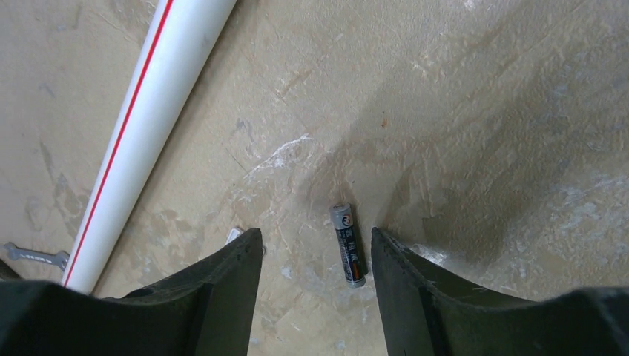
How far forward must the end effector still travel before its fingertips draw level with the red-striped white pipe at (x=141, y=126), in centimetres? 4.6 centimetres.
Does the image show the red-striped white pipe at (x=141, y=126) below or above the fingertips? Above.
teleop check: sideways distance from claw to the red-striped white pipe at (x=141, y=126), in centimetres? Left: 8.7 centimetres.
